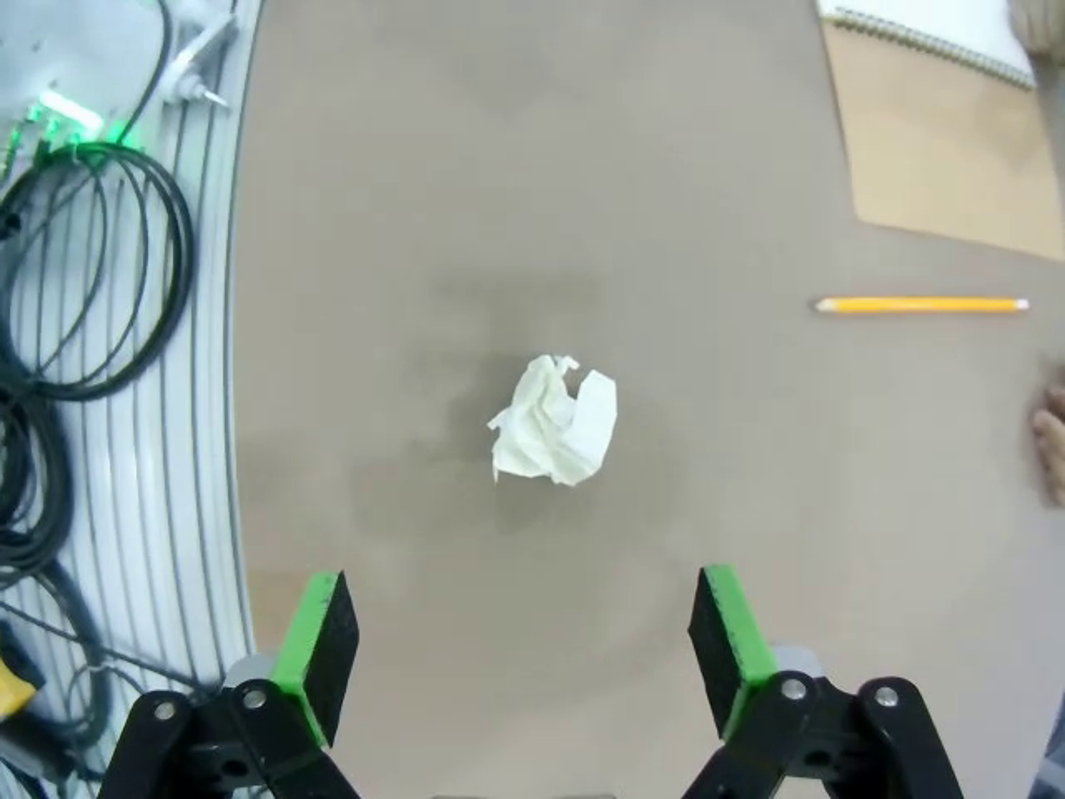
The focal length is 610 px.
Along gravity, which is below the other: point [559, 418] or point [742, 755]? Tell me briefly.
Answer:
Point [559, 418] is lower.
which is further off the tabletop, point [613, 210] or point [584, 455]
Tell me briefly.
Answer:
Point [584, 455] is higher.
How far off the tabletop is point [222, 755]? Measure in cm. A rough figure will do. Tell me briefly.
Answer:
Its height is 21 centimetres.
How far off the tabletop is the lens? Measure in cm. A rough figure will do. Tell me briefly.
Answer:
The camera is at 29 centimetres.
